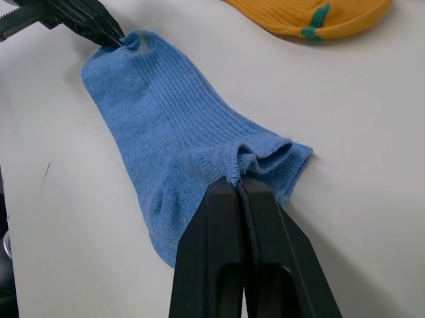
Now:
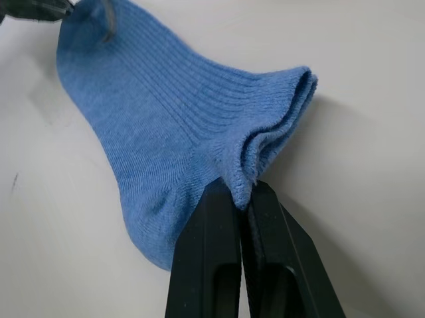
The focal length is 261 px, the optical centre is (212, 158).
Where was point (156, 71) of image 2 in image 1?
[179, 101]
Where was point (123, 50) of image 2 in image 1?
[149, 76]
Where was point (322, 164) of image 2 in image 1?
[301, 206]
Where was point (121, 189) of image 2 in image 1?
[141, 199]
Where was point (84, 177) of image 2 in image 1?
[109, 183]
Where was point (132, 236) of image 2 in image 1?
[149, 240]
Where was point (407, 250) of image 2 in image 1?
[350, 279]
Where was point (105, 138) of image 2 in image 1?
[130, 152]
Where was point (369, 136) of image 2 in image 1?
[339, 190]
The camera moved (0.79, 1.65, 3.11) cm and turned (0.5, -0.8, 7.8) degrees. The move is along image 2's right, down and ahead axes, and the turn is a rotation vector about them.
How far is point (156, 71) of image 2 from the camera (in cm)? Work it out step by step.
In image 1: (179, 101)
Lens distortion: small
Without the rotation = (179, 101) rotated by (-0.5, 0.8, -7.8) degrees = (175, 108)
Shift in y = 108 - 71 = 37 px
Pixels from centre = 108 - 158 = -50 px
Depth = (focal length × move down - pixels from centre × move ahead) / shift = (261 × 1.65 - (-50) × 3.11) / 37 = (430.65 - (-155.5)) / 37 = 586.15 / 37 = 15.8 cm
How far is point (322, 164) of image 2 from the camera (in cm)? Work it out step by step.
In image 1: (301, 206)
Lens distortion: small
Without the rotation = (301, 206) rotated by (-0.5, 0.8, -7.8) degrees = (311, 196)
Shift in y = 196 - 164 = 32 px
Pixels from centre = 196 - 158 = 38 px
Depth = (focal length × move down - pixels from centre × move ahead) / shift = (261 × 1.65 - 38 × 3.11) / 32 = (430.65 - 118.18) / 32 = 312.47 / 32 = 9.8 cm
